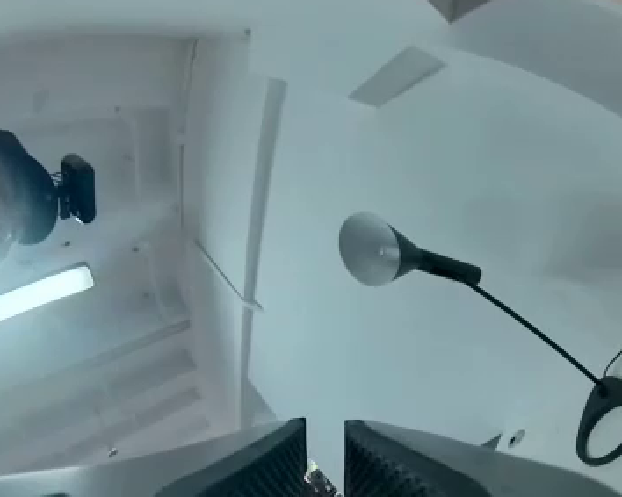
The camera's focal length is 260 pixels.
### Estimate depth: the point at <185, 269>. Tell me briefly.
Approximately 2.35 m.

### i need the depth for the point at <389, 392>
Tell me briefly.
It's 0.87 m away.

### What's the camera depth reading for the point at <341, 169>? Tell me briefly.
The camera is 0.85 m from the point at <341, 169>.

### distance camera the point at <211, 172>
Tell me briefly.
About 1.46 m from the camera.

